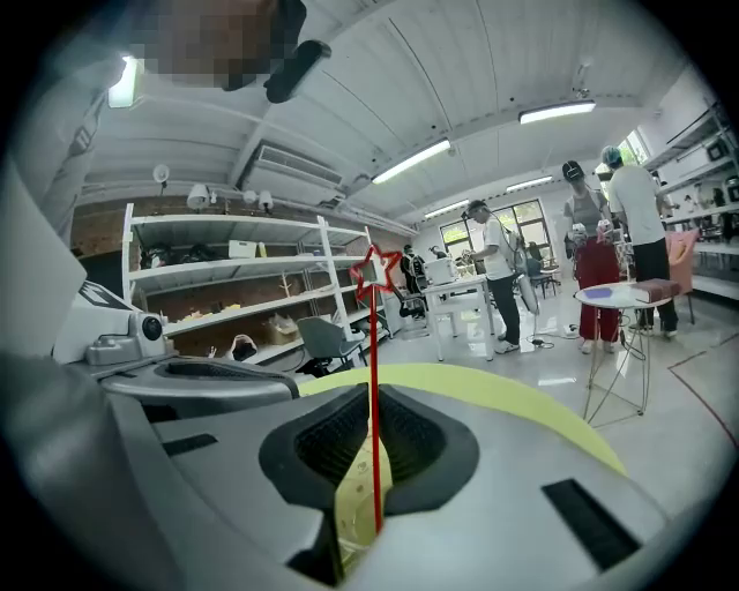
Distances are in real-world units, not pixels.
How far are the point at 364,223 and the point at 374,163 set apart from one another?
1.685m

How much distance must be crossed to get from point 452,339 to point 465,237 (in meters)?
4.521

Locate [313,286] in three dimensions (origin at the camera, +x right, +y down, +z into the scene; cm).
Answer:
(-97.3, -14.9, 275.1)

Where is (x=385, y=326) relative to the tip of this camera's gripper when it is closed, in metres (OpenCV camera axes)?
(0.229, 0.509, 3.096)

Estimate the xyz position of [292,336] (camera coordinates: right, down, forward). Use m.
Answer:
(-0.836, 0.422, 1.691)

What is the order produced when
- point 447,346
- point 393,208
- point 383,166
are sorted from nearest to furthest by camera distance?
point 447,346 → point 383,166 → point 393,208

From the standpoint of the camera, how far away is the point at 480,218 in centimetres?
157.8

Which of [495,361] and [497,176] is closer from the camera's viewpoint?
[495,361]

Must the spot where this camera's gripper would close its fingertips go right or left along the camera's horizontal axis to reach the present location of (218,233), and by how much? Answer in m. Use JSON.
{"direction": "left", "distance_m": 1.642}

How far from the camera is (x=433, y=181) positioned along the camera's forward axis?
3.464 metres

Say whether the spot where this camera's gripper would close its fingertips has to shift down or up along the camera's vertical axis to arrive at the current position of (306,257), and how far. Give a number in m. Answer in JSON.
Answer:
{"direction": "up", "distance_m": 0.505}

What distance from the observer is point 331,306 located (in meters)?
2.966

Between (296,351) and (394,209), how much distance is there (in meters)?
4.416

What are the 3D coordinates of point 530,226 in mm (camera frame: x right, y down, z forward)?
(4941, -2176, 4149)

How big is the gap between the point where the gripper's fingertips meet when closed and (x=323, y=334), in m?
1.567

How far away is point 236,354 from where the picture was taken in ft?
4.261

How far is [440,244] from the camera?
5855mm

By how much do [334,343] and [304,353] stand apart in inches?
37.30

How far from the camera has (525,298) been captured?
4.630 ft

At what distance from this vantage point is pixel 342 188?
309.4cm

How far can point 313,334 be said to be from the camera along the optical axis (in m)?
1.609

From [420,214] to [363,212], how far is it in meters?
2.271

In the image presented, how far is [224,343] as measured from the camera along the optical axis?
1.600 m

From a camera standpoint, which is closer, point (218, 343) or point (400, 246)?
point (218, 343)

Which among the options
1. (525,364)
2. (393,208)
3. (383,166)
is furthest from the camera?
(393,208)

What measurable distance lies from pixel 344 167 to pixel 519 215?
539.7cm
